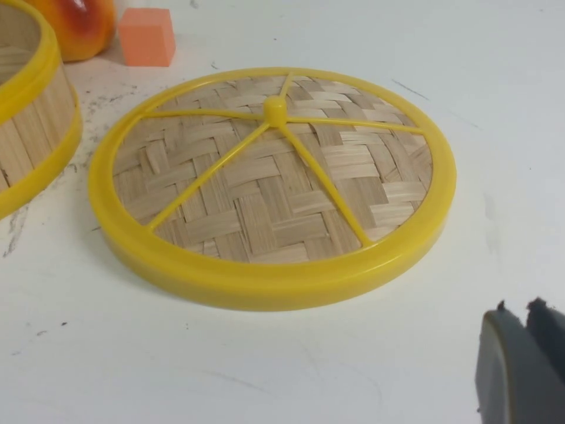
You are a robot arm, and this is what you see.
**Question:** In this picture, how far from the camera is the spot at pixel x=189, y=305? (Unit: cm) Format: JSON
**Answer:** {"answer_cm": 28}

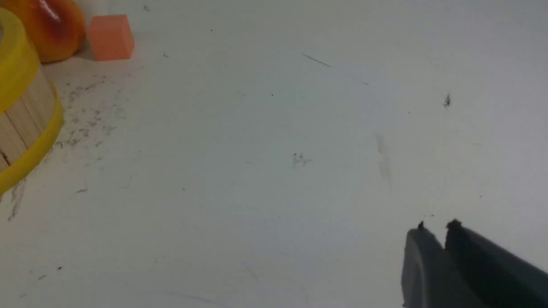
**Question:** In this picture, how far from the camera is the spot at pixel x=281, y=197? (Unit: cm) Format: JSON
**Answer:** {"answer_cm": 30}

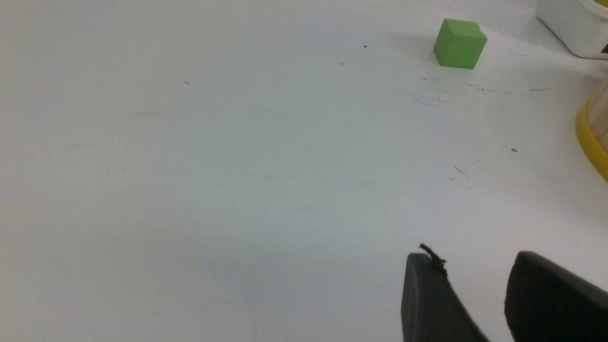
**Question:** In this picture, how far from the camera is the spot at pixel x=10, y=270? (Unit: cm) Format: JSON
**Answer:** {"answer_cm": 23}

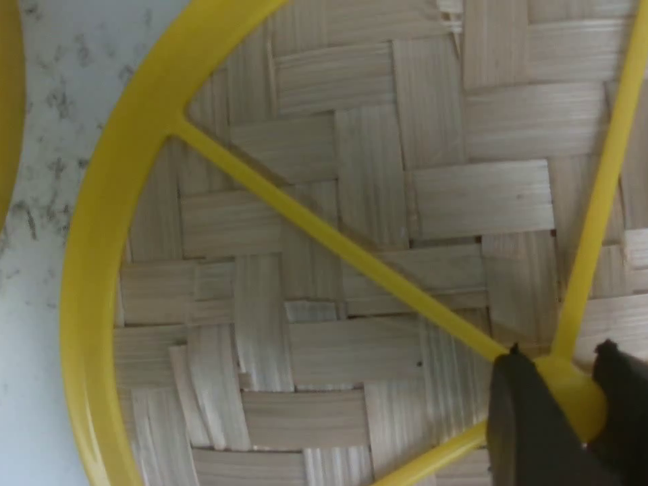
**Question:** In this picture, how far from the camera is the spot at pixel x=191, y=271? (Unit: cm) Format: JSON
**Answer:** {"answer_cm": 15}

